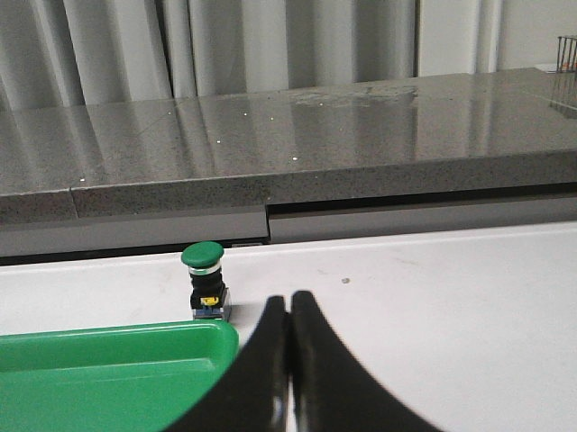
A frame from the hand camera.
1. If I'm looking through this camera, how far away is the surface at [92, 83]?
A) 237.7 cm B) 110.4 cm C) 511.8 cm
B
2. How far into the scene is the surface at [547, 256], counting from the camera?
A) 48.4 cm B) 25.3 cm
A
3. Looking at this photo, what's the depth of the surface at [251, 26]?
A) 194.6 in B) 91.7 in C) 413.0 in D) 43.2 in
D
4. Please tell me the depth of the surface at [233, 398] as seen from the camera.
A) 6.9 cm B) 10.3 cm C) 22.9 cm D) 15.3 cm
A
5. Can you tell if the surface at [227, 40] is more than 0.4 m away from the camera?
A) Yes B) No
A
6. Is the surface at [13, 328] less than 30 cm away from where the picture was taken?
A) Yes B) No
B
